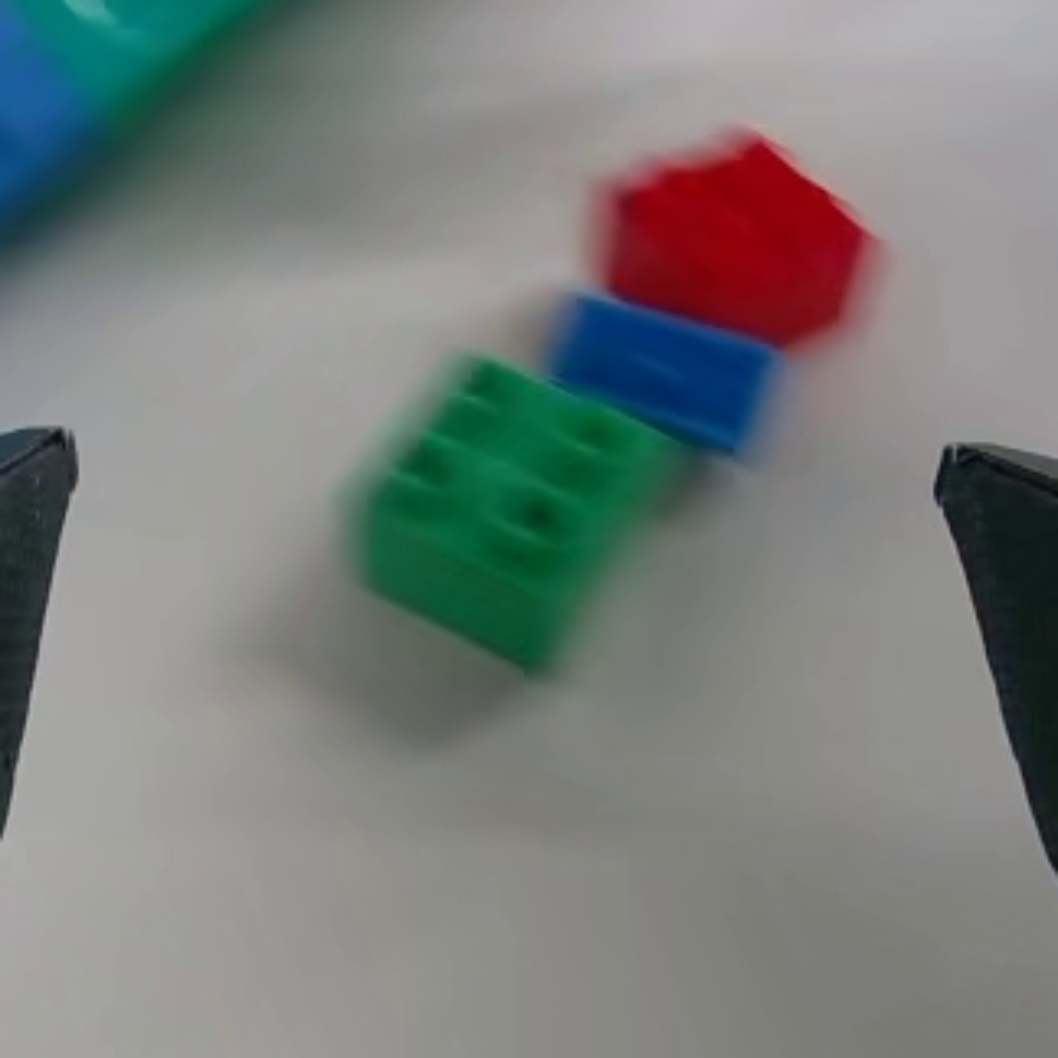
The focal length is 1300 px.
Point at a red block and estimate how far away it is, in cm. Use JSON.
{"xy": [728, 240], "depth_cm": 20.3}
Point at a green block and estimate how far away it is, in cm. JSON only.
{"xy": [509, 496], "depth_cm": 16.8}
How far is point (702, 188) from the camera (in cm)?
20.9
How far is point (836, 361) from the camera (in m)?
0.206
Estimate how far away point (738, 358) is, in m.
0.192
